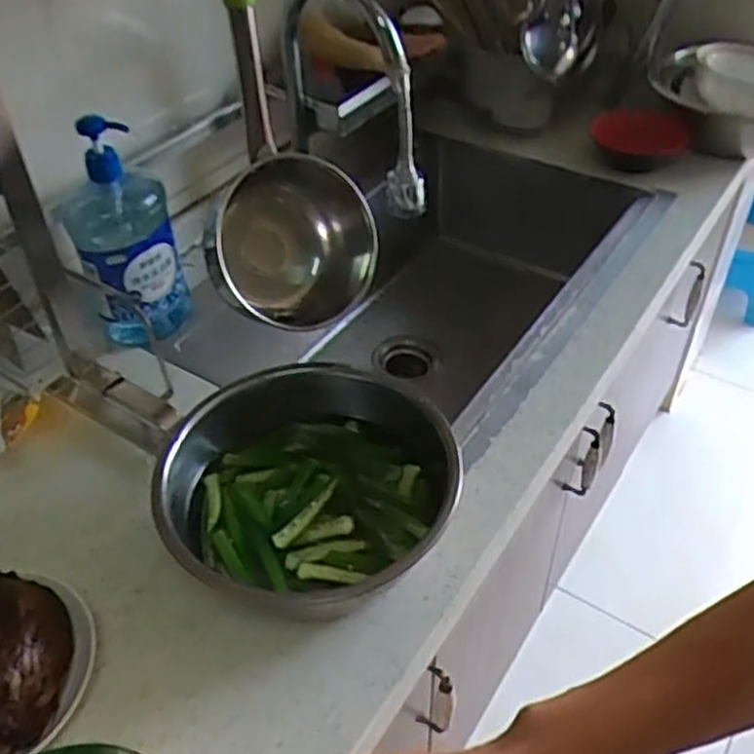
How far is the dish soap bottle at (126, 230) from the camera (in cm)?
86.4
